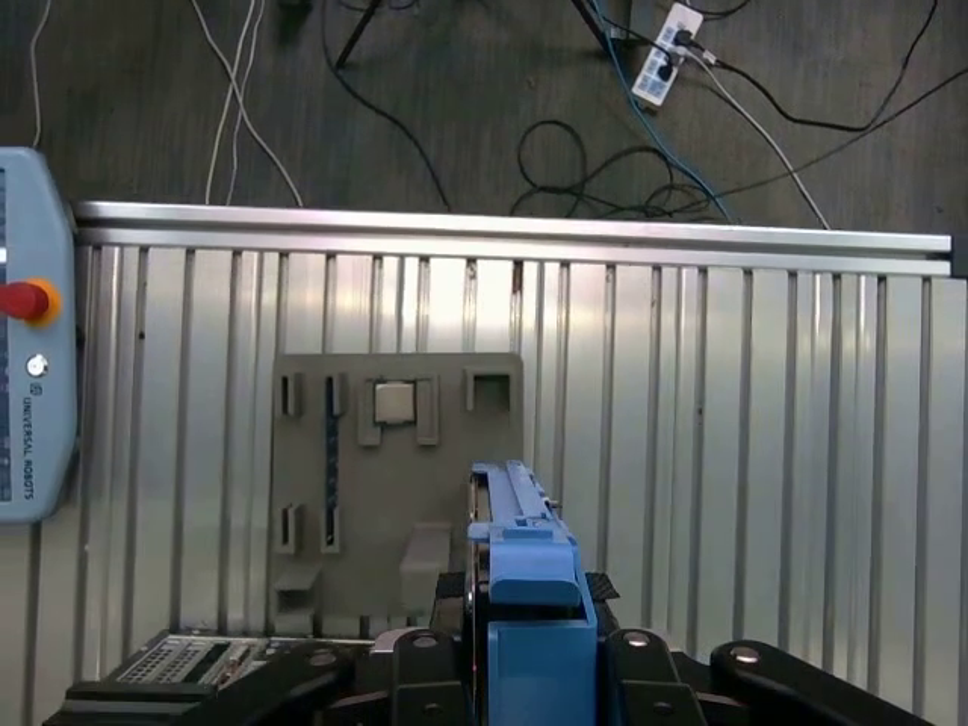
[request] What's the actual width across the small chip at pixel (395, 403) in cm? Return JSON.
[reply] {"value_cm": 3.2}
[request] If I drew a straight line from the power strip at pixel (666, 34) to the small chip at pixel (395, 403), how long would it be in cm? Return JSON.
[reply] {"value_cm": 125.8}
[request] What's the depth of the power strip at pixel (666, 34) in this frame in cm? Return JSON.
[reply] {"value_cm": 134.4}
